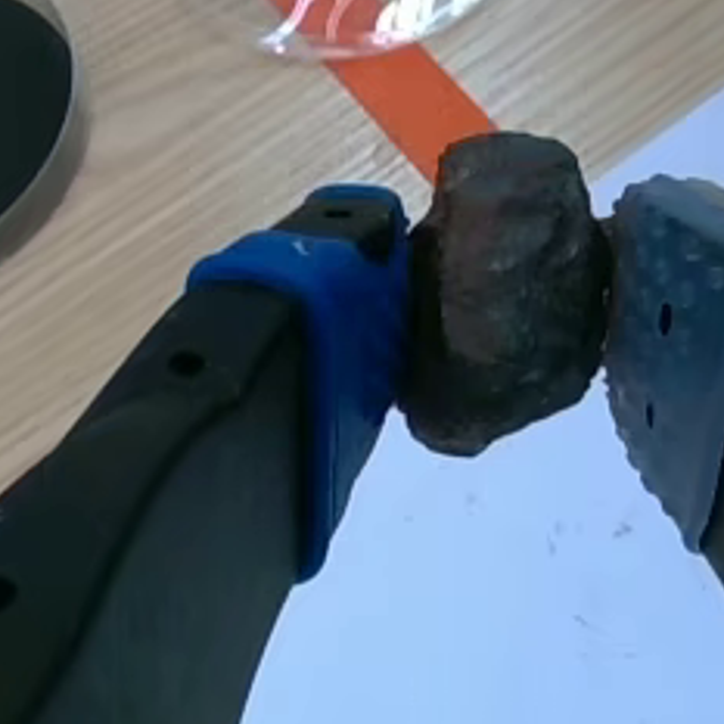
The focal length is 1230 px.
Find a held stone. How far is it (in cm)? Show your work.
Location: (504, 287)
Edges: (410, 287), (608, 304)
Size in pixels = sqrt((608 - 410)**2 + (304 - 287)**2) = 199 px
True size ~ 2.1 cm
Distance = focal length * true size / size in pixels = 1230 * 2.1 / 199 = 13.0 cm
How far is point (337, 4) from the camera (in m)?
0.277
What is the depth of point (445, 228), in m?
0.124
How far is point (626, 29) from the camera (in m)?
0.272
